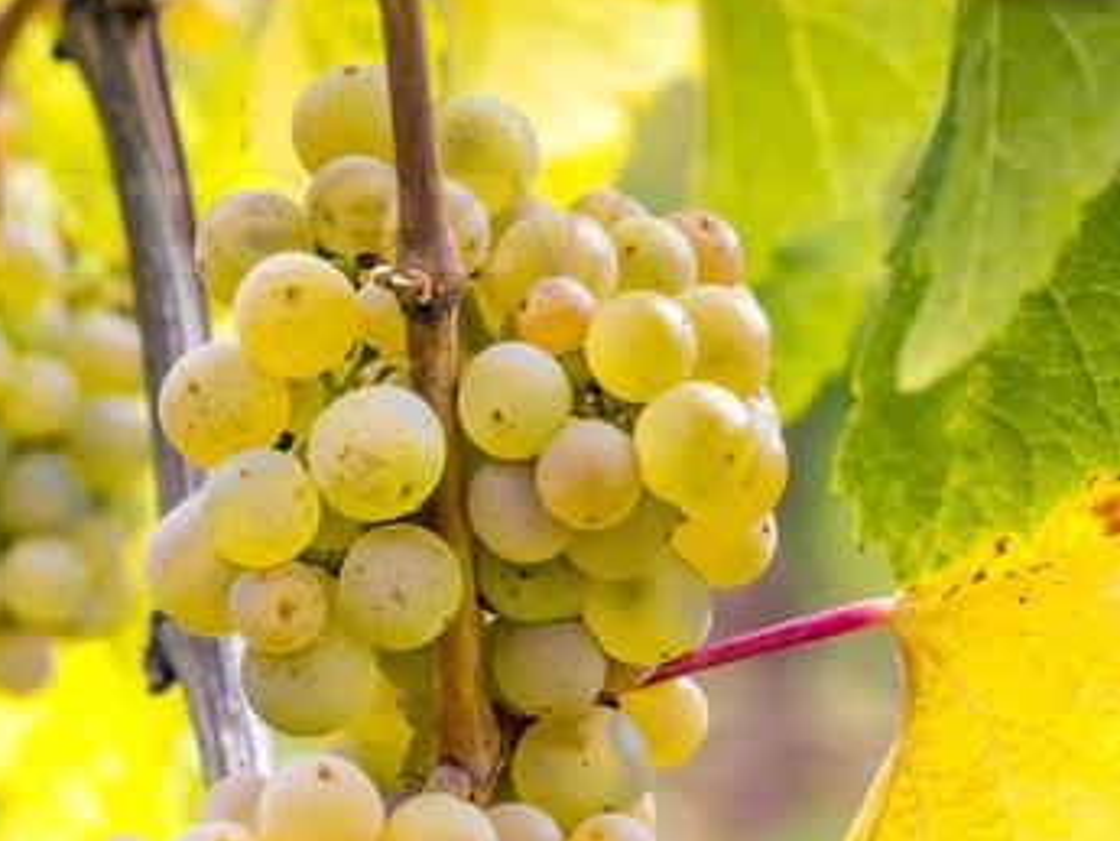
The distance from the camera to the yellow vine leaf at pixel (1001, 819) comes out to 61.1 centimeters.
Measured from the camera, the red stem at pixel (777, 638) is 59.7 centimeters away.
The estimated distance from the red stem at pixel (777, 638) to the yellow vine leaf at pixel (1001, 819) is 4.1 centimeters.
